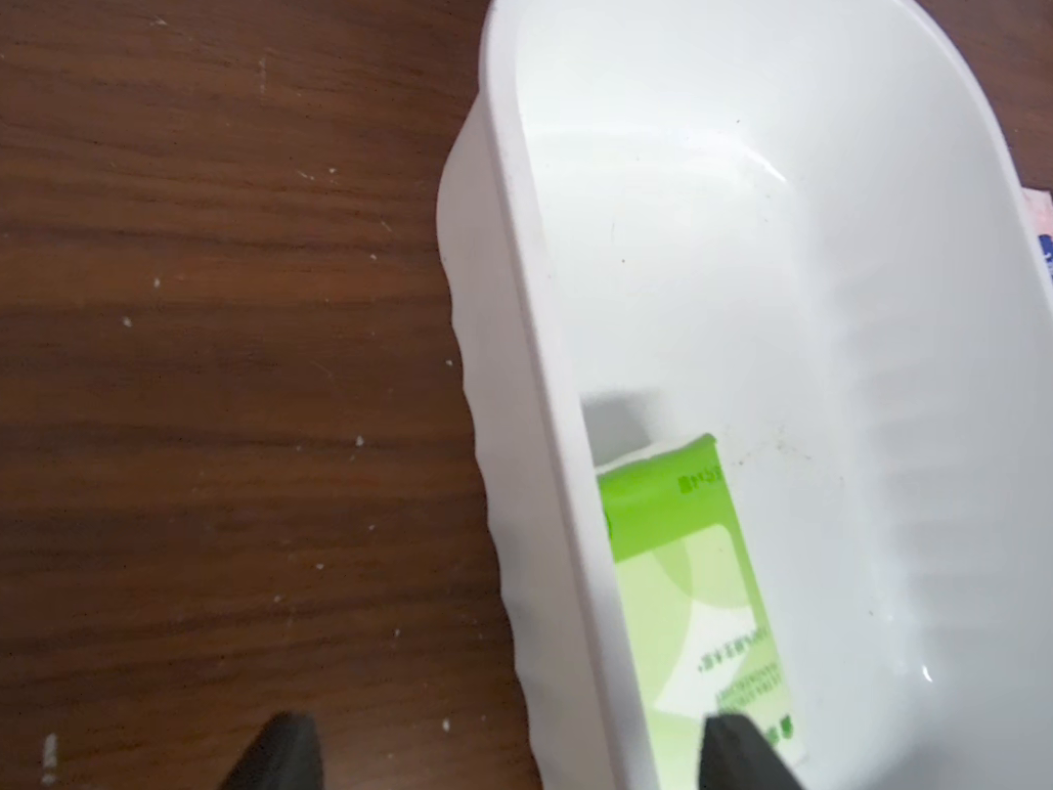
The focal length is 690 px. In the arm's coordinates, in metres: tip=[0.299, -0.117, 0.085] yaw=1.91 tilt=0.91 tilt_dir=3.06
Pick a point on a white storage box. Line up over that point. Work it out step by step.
White storage box: pixel (742, 252)
Where the gripper would land: (385, 676)
Offset right in the picture: about 0.112 m
Offset up in the picture: about 0.116 m
Picture right, in the arm's axes = (cos(yaw), sin(yaw)) = (cos(1.91), sin(1.91)) = (-0.333, 0.943)
Picture up, in the arm's axes = (-sin(yaw), cos(yaw)) = (-0.943, -0.333)
Move = offset right * picture right + offset up * picture up = 0.112 * (-0.333, 0.943) + 0.116 * (-0.943, -0.333) = (-0.147, 0.067) m
Goal = tip + move = (0.299, -0.117) + (-0.147, 0.067) = (0.152, -0.050) m
Distance to move = sqrt((-0.147)^2 + 0.067^2) = 0.162 m
Lined up before the move (within 0.02 m)? 0.162 >= 0.02, so no
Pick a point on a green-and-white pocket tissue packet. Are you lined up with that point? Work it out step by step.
Green-and-white pocket tissue packet: pixel (694, 610)
Where the gripper would land: (385, 676)
Offset right in the picture: about 0.061 m
Offset up in the picture: about 0.013 m
Picture right, in the arm's axes = (cos(yaw), sin(yaw)) = (cos(1.91), sin(1.91)) = (-0.333, 0.943)
Picture up, in the arm's axes = (-sin(yaw), cos(yaw)) = (-0.943, -0.333)
Move = offset right * picture right + offset up * picture up = 0.061 * (-0.333, 0.943) + 0.013 * (-0.943, -0.333) = (-0.033, 0.053) m
Goal = tip + move = (0.299, -0.117) + (-0.033, 0.053) = (0.266, -0.064) m
Distance to move = sqrt((-0.033)^2 + 0.053^2) = 0.062 m
Lined up (within 0.02 m)? 0.062 >= 0.02, so no
